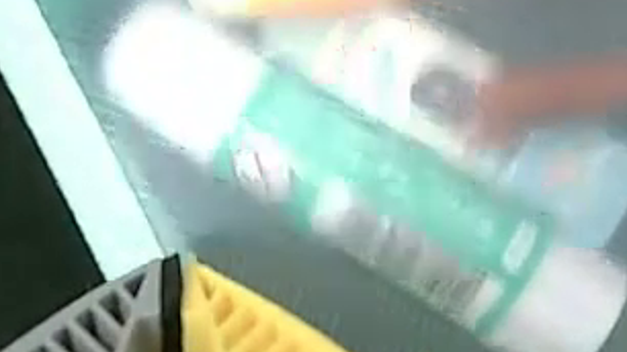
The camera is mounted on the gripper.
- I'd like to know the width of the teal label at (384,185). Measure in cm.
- Around 2.0 cm
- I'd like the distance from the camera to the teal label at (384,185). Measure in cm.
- Around 14.8 cm
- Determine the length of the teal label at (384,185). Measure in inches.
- Around 2.0 in
